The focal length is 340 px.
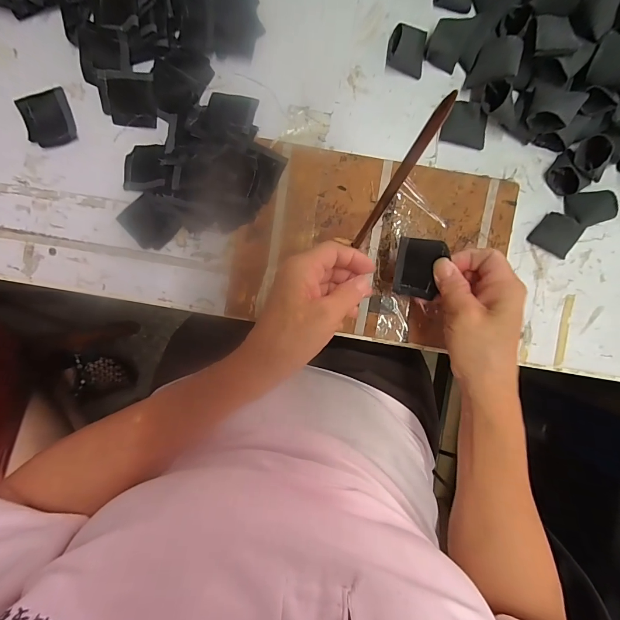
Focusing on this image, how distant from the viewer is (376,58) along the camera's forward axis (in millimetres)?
346

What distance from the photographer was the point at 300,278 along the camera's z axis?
0.743ft

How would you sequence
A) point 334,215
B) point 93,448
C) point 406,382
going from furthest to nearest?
point 406,382
point 334,215
point 93,448

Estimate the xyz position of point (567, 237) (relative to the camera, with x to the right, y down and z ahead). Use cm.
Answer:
(26.0, -7.3, 34.1)

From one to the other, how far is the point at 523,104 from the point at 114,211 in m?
0.425

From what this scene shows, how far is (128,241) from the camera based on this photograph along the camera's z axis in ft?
1.141

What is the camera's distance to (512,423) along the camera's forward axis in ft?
0.826

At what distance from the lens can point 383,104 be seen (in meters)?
0.347

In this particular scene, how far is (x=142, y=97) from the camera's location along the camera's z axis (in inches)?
13.21

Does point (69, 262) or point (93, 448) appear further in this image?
point (69, 262)

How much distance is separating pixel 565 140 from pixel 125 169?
443 millimetres

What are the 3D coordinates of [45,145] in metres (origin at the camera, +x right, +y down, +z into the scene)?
(-0.268, -0.167, 0.343)

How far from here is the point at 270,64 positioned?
0.344 metres

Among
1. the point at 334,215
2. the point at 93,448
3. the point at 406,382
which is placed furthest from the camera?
the point at 406,382

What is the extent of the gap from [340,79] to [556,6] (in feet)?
0.637

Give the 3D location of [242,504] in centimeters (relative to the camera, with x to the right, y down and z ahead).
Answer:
(-3.9, 11.2, 19.4)

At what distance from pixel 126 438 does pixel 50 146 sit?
0.312m

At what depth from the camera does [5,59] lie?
343 mm

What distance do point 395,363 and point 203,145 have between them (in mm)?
326

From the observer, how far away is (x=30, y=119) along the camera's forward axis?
34.1cm

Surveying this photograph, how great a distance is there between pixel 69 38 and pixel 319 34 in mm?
249

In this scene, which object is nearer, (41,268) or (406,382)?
(41,268)

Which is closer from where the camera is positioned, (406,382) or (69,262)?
(69,262)
